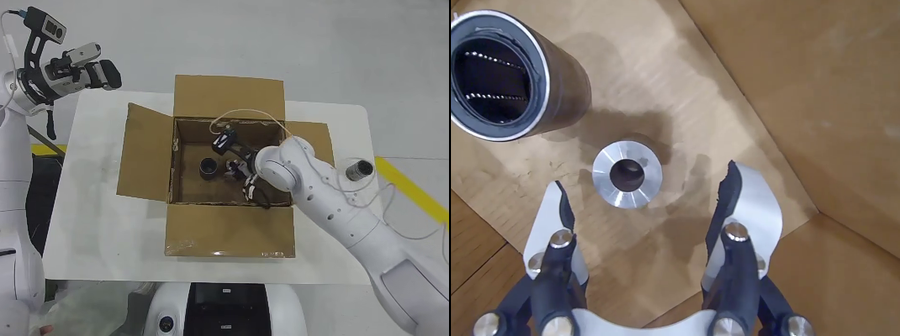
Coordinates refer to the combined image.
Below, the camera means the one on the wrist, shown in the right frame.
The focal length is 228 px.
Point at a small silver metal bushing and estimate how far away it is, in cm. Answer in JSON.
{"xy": [627, 172], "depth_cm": 13.0}
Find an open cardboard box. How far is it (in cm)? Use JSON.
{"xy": [662, 55], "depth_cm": 14.8}
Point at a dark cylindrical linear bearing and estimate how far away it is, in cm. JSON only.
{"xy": [500, 79], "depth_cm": 11.2}
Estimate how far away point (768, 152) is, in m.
0.165
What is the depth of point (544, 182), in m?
0.171
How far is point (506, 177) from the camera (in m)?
0.170
